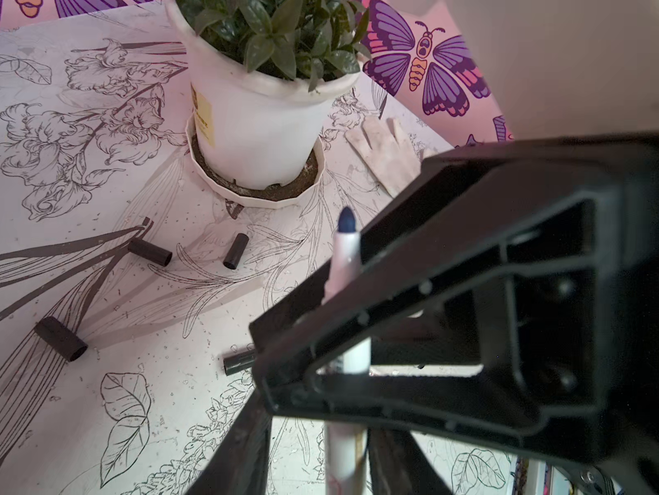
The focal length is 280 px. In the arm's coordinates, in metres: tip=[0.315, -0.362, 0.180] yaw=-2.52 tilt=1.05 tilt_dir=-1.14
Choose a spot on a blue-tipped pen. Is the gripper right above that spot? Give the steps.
Blue-tipped pen: pixel (347, 257)
Going straight down, the gripper lands at: (316, 402)
Gap right in the image ≈ -0.004 m
Gap up in the image ≈ 0.031 m
Image right, in the arm's axes = (cos(yaw), sin(yaw)) = (cos(-2.52), sin(-2.52)) = (-0.813, -0.582)
Image up, in the arm's axes = (-sin(yaw), cos(yaw)) = (0.582, -0.813)
Move = gap right * image right + gap up * image up = -0.004 * (-0.813, -0.582) + 0.031 * (0.582, -0.813) = (0.021, -0.023) m
New position = tip + move = (0.315, -0.362) + (0.021, -0.023) = (0.336, -0.385) m
Distance to move = sqrt(0.021^2 + (-0.023)^2) = 0.031 m
Lined up (within 0.02 m)? 0.031 >= 0.02, so no
